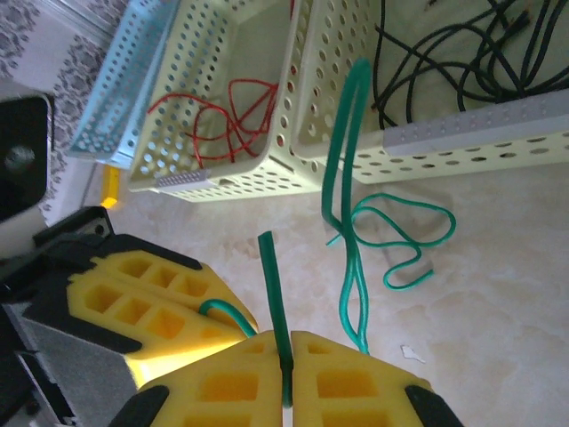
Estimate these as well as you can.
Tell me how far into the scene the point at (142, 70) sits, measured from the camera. About 61.3 cm.
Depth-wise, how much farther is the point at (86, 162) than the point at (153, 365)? 64.3 cm farther.
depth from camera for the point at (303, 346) Around 8.1 cm.
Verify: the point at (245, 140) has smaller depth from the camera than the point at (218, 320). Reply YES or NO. NO
